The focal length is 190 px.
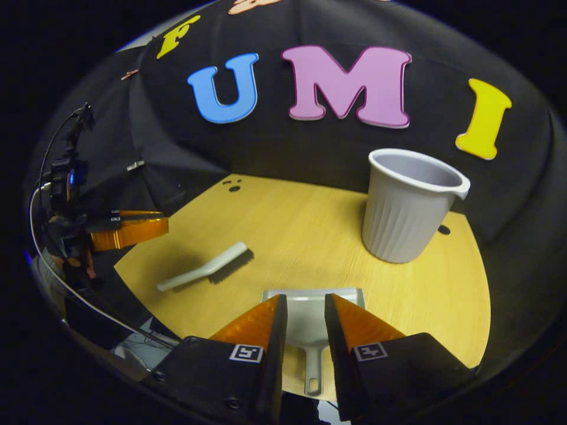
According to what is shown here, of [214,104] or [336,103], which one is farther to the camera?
[214,104]

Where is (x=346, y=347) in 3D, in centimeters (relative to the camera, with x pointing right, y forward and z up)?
(3.0, 7.0, -8.0)

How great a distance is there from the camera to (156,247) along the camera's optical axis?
1.807 feet

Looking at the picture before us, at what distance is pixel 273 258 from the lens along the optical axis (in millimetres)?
477

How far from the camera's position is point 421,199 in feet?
0.88

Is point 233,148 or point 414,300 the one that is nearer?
point 414,300

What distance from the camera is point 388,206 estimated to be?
0.33m

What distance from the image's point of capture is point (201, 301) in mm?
376

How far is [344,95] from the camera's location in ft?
1.35

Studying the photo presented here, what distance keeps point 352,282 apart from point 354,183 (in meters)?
0.42

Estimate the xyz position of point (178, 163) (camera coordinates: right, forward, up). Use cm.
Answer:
(-55.9, 86.0, 29.0)

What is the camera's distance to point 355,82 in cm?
36.6

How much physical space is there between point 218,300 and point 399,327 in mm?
405

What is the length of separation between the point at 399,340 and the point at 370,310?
0.33 metres

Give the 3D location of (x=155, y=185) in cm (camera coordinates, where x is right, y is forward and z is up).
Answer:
(-72.3, 86.9, 17.6)

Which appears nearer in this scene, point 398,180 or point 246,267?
point 398,180

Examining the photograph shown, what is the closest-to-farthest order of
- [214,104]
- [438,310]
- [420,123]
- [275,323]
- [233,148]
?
[275,323]
[438,310]
[420,123]
[214,104]
[233,148]

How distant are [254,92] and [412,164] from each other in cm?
54.0

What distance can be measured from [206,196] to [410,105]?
0.87 metres

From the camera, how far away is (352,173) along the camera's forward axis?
61.7 cm

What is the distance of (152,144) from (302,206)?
869 mm

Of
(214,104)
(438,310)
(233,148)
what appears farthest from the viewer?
(233,148)

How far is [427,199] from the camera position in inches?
10.21
